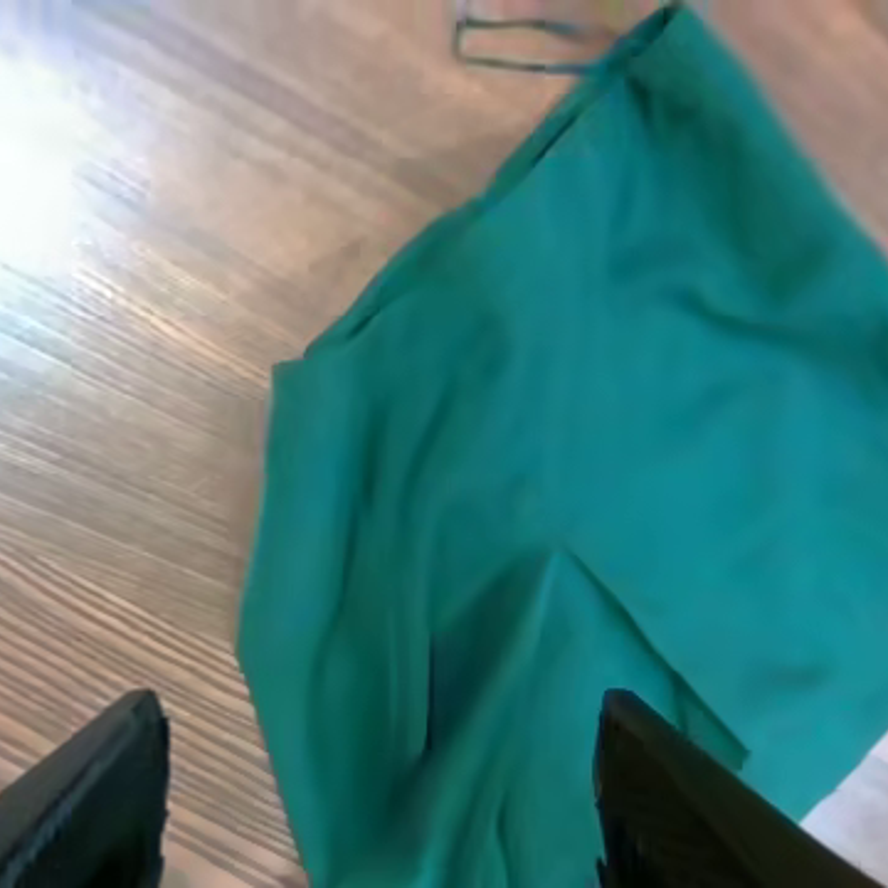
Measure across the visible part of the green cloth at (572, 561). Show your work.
Real span ≈ 47.2 cm
Endpoints: (293, 827), (886, 263)
Span in the image = √((886 − 293)² + (827 − 263)²) = 818 px
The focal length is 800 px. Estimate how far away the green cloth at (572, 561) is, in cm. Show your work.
Depth = focal length × real span ÷ span in the image = 800 × 47.2 ÷ 818 = 46.2 cm
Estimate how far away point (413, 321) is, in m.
0.422
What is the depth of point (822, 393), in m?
0.497
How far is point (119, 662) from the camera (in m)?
0.406
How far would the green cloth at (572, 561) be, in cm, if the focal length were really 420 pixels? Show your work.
Depth = focal length × real span ÷ span in the image = 420 × 47.2 ÷ 818 = 24.2 cm
